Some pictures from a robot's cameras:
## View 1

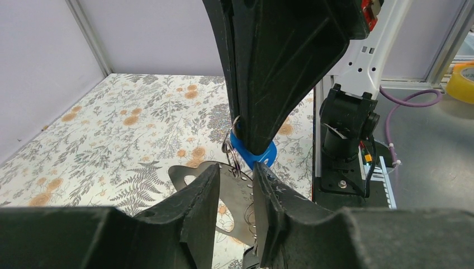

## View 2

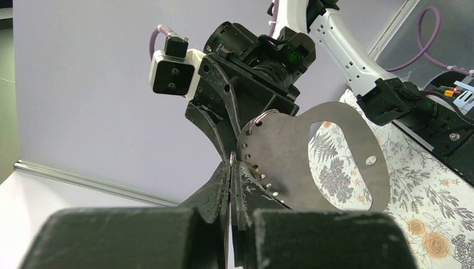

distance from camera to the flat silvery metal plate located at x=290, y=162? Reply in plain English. About 6.6 inches from the camera.
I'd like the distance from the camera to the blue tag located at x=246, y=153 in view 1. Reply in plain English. The blue tag located at x=246, y=153 in view 1 sits about 5.3 inches away.
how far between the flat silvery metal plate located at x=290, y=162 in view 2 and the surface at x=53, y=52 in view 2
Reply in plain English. 31.7 inches or so.
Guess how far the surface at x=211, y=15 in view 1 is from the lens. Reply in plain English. Roughly 4.6 inches from the viewpoint.
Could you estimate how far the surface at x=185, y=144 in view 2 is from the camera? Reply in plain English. 34.3 inches, roughly.
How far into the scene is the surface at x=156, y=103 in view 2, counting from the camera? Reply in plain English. Maybe 30.8 inches.
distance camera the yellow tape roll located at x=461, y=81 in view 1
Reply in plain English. It's roughly 22.0 inches from the lens.
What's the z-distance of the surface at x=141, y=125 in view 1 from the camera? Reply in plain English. Around 24.5 inches.
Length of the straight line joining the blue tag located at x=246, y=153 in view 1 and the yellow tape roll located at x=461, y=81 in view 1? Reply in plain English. I get 26.9 inches.
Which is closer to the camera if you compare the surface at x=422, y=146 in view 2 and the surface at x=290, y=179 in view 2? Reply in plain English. I'd say the surface at x=290, y=179 in view 2.
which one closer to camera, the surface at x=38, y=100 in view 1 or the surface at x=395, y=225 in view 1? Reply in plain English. The surface at x=395, y=225 in view 1 is in front.
